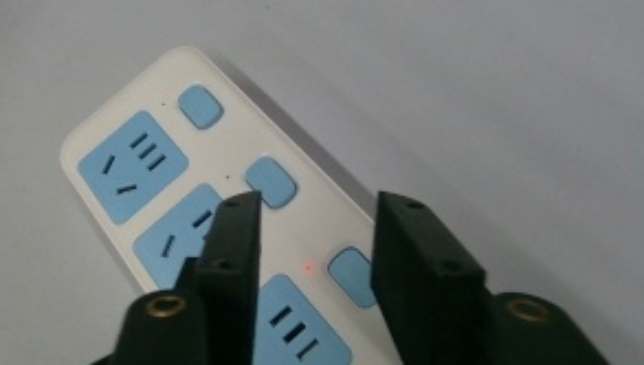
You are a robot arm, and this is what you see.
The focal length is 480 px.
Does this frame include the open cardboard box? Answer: no
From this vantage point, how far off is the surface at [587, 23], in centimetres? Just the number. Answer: 19.7
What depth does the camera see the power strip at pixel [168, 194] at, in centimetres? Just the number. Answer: 16.2
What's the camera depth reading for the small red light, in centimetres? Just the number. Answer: 14.7
